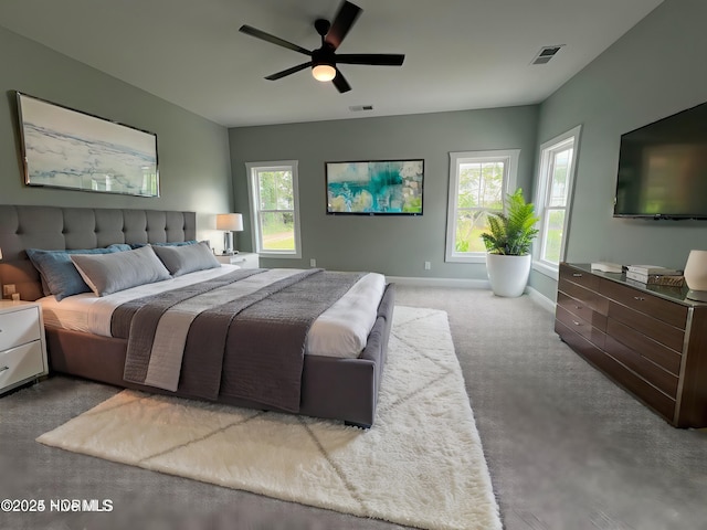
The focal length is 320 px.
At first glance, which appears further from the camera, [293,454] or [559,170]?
[559,170]

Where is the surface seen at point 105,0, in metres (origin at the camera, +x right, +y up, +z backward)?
(-1.76, 1.88, -2.23)

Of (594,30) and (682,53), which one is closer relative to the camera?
(682,53)

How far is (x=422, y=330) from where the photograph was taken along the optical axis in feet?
10.6

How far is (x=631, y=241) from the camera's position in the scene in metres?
2.66

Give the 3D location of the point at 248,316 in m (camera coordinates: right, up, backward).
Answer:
(-0.65, -0.32, -1.95)

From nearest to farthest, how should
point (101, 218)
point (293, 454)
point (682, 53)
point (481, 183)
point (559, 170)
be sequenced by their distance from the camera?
point (293, 454) < point (682, 53) < point (101, 218) < point (559, 170) < point (481, 183)

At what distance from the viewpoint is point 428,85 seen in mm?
3789

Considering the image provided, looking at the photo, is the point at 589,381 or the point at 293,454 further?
the point at 589,381

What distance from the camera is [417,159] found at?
498cm

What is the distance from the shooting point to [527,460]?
1554mm

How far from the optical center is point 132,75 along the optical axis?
3.38 metres

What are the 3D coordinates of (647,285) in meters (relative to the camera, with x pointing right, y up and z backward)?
(1.90, -0.13, -2.03)

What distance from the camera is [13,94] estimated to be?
2.56 m

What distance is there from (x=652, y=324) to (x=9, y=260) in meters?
4.51

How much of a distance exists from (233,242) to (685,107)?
19.2ft

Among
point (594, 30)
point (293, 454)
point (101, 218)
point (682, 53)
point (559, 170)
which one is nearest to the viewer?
point (293, 454)

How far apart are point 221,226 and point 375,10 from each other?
140 inches

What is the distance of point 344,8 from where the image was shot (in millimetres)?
2010

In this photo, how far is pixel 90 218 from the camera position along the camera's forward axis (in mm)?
3041

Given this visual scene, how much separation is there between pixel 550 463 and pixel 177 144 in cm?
508

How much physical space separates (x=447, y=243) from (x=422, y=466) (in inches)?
157

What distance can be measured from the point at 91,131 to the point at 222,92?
1497 mm
